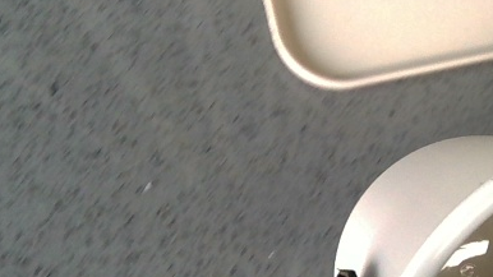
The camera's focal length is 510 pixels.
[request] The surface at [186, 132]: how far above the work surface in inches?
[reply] 0.0 in
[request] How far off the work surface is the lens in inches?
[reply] 9.7 in
